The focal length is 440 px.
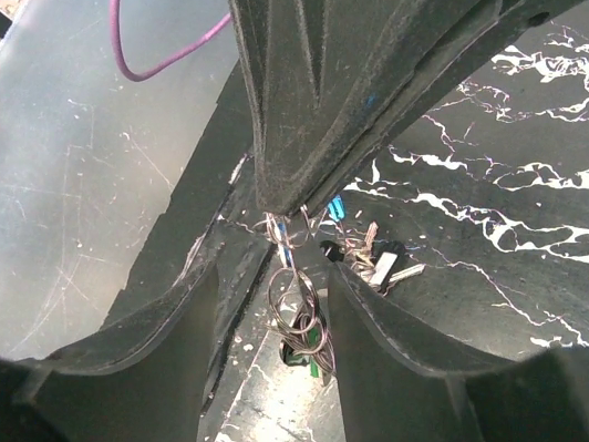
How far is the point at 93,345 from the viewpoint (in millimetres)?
77

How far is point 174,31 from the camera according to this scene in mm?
485

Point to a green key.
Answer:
[313, 368]

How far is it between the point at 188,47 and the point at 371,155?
1.349 ft

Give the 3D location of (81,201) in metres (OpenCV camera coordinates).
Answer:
(-0.229, -0.021, 0.454)

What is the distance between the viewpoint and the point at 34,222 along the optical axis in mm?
466

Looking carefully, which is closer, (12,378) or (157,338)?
(12,378)

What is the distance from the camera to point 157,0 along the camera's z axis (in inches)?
20.06

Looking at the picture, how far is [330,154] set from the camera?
0.360 feet

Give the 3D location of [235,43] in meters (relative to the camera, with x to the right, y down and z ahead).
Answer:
(-0.063, -0.188, 0.454)

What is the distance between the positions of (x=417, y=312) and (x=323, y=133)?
25.3 cm

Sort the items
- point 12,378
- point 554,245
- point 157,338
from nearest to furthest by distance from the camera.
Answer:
point 12,378 → point 157,338 → point 554,245

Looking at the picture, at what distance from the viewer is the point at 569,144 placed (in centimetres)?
33.3

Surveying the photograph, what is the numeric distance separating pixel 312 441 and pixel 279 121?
0.922 feet

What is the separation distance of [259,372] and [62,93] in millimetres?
409

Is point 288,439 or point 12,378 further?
point 288,439

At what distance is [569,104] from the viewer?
0.341 metres

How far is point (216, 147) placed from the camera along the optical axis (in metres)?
0.422
